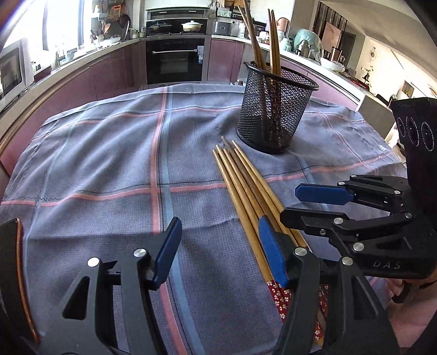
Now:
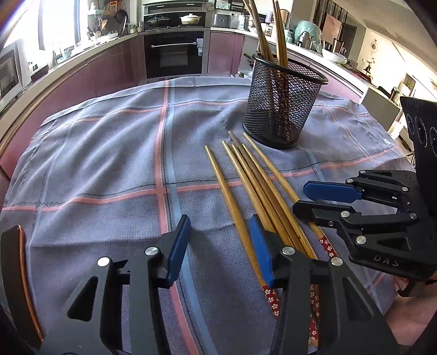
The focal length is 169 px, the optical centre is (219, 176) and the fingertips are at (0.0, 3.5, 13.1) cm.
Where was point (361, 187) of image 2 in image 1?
[353, 190]
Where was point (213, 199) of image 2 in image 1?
[204, 199]
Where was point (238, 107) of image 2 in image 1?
[233, 113]
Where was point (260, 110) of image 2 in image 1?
[252, 116]
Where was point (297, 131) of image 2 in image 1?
[288, 136]
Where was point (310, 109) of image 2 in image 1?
[301, 115]
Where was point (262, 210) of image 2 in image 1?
[251, 212]
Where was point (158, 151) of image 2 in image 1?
[154, 153]
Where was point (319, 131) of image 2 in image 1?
[312, 137]
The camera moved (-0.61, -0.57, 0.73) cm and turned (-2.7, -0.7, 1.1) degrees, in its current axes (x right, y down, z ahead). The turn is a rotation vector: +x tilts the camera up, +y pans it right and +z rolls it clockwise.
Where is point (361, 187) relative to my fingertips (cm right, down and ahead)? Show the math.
In image 1: (353, 190)
Lens distortion: too large to triangulate
Estimated depth: about 11.7 cm
Right of the camera: about 13.4 cm
Down from the camera: about 1.0 cm
Offset = (right, down, depth) - fingertips = (13.4, 1.0, 11.7) - (0.0, 3.5, 13.1) = (13.4, -2.5, -1.4) cm
Would closing now pinch that exact spot? no
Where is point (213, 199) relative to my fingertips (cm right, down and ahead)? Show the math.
In image 1: (204, 199)
Lens distortion: small
With the camera's turn undone = (204, 199) rotated by (2.7, 0.7, -1.1) degrees = (207, 191)
Shift in y = 191 - 199 = -8 px, too small to triangulate
Estimated depth: about 14.4 cm
Right of the camera = (x - centre x) * depth / focal length = (213 - 219) * 14.4 / 169 = -0.5 cm
Down from the camera = (y - centre y) * depth / focal length = (199 - 176) * 14.4 / 169 = 2.0 cm
Offset = (right, down, depth) - fingertips = (-0.5, 2.0, 14.4) - (0.0, 3.5, 13.1) = (-0.5, -1.5, 1.3) cm
Would closing now pinch that exact spot? no
